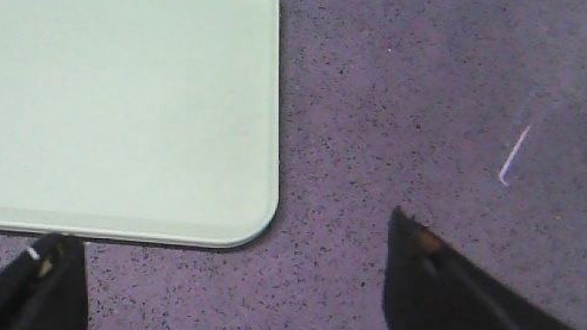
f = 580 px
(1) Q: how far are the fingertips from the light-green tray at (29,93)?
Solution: Looks like 31.9 centimeters.
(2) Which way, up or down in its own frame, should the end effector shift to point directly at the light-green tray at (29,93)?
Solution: Move down.
